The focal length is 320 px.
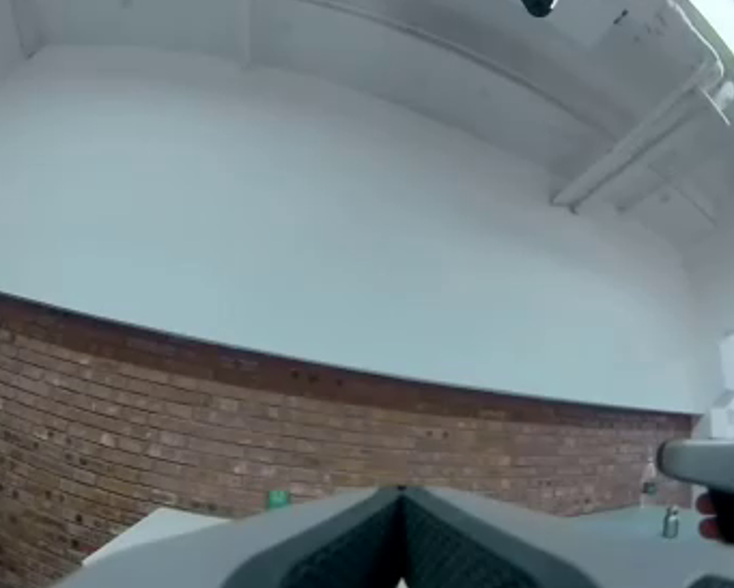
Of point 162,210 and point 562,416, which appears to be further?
point 562,416

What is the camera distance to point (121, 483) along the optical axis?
3.292 feet

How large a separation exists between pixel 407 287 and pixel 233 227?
2.655 ft

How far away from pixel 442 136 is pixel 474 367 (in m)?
1.44

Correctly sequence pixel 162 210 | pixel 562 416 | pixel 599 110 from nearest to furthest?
1. pixel 162 210
2. pixel 562 416
3. pixel 599 110

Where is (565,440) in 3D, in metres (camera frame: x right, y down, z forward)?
(1.123, 0.826, 1.532)

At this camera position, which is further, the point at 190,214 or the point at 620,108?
the point at 620,108

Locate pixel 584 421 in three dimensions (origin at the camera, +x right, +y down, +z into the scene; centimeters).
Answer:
(130.5, 75.3, 160.8)

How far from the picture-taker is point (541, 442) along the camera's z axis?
1.49 metres

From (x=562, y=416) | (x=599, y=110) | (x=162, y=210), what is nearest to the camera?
(x=162, y=210)

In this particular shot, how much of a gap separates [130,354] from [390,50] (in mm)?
2035

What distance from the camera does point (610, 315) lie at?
5.864 feet

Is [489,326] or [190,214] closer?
[190,214]

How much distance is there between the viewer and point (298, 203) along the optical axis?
4.878ft

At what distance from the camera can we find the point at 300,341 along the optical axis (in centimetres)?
126.0

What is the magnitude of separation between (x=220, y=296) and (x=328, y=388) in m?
0.58

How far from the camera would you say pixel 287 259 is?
1.37m

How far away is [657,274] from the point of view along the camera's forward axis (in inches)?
85.24

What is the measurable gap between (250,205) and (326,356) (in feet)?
2.47

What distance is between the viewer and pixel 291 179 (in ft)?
5.02

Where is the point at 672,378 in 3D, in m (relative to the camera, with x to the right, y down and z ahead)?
(2.286, 0.586, 1.777)

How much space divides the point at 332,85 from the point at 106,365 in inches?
75.54

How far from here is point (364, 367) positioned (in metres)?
1.28
